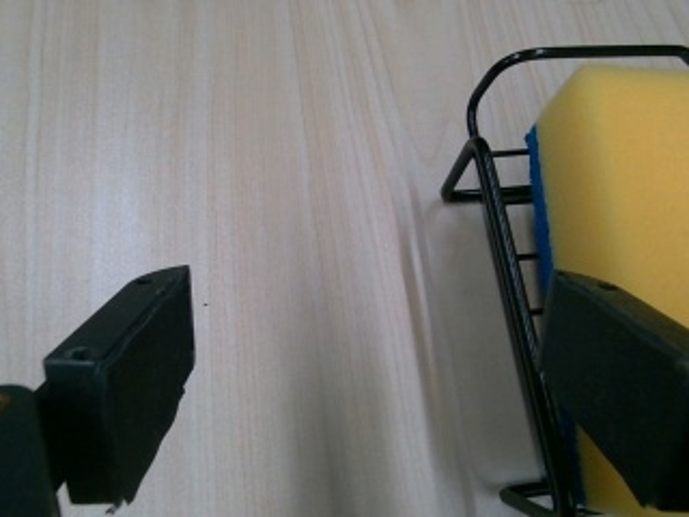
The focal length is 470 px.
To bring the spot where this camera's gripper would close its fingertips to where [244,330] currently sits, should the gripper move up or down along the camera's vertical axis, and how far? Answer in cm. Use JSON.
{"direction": "down", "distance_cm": 1.9}

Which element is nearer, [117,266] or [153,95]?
[117,266]

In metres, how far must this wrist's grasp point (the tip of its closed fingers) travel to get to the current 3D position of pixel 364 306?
0.059

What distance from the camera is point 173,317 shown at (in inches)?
3.32

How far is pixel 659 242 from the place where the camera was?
114 mm

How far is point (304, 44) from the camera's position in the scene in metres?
0.201

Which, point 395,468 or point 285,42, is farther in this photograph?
point 285,42

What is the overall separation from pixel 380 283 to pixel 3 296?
0.134 m

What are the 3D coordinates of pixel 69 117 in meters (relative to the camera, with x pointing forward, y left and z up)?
(0.180, 0.109, 0.056)

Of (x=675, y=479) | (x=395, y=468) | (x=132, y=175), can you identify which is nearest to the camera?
(x=675, y=479)

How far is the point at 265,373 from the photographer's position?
159mm

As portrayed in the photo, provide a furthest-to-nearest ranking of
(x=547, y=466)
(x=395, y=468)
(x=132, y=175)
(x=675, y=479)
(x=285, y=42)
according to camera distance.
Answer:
(x=285, y=42)
(x=132, y=175)
(x=395, y=468)
(x=547, y=466)
(x=675, y=479)

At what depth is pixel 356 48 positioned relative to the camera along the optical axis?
20.4 cm

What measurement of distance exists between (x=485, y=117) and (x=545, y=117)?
0.192ft

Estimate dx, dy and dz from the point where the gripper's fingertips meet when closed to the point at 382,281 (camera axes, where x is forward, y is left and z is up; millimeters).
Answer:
(61, -11, -2)

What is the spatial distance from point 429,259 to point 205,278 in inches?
3.27

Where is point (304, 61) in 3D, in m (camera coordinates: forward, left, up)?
(0.199, 0.017, 0.084)

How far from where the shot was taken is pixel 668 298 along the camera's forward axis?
110mm

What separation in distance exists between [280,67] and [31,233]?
11.8cm

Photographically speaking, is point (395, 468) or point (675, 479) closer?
point (675, 479)

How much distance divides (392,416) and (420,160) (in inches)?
3.90

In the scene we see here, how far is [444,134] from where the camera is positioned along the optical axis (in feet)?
0.640

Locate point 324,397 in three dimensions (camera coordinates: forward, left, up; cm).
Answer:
(15.9, 0.7, -4.7)

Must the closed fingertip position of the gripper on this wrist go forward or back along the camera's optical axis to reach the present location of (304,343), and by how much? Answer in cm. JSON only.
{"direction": "forward", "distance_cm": 5.1}

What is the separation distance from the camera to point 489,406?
164 mm

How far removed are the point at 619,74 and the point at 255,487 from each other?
6.35 inches

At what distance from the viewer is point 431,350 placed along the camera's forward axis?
0.551 feet
